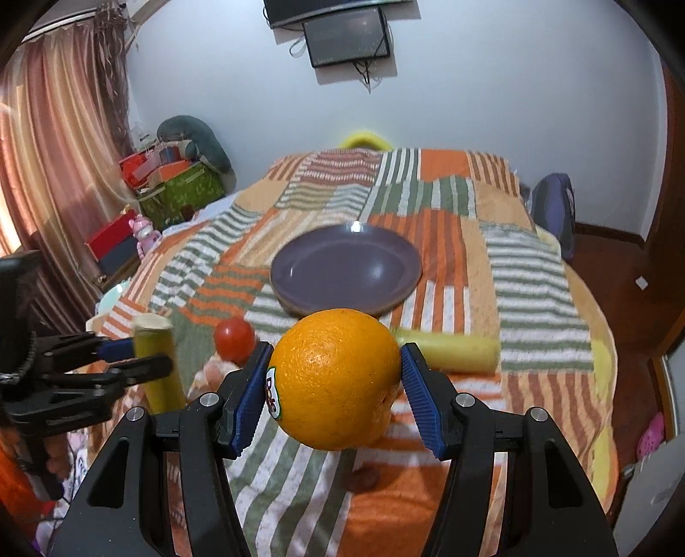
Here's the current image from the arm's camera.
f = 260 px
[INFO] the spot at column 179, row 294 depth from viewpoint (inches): 14.1
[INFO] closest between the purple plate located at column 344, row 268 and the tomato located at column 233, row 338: tomato
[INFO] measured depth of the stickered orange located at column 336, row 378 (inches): 3.4
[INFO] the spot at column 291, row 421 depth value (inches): 3.4
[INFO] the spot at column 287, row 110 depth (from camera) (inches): 48.7
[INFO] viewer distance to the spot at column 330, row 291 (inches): 12.7
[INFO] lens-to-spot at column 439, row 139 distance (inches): 45.1
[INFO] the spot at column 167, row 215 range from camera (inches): 54.3
